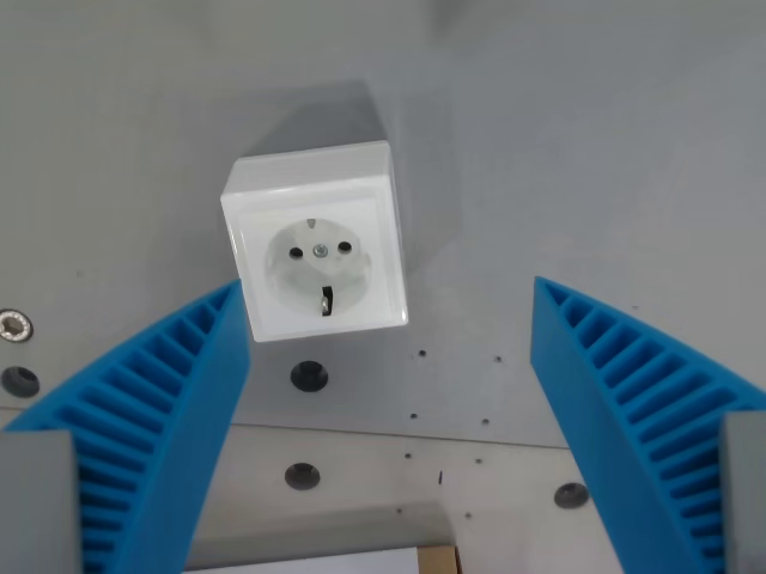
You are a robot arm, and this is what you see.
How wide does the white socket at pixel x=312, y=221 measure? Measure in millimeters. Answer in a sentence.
It measures about 61 mm.
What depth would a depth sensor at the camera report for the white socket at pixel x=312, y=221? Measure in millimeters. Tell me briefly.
264 mm, roughly.
